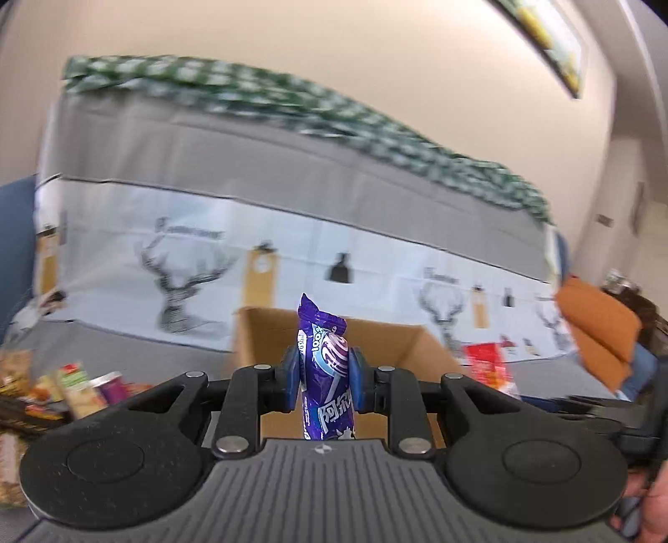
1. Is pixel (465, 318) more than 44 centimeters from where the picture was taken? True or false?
True.
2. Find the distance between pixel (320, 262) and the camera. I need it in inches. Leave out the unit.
25.1
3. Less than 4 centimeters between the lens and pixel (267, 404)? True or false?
False.
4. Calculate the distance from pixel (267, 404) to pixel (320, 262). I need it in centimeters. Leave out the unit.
54.9
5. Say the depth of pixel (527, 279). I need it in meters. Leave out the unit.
0.972
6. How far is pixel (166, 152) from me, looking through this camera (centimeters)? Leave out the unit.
48.2
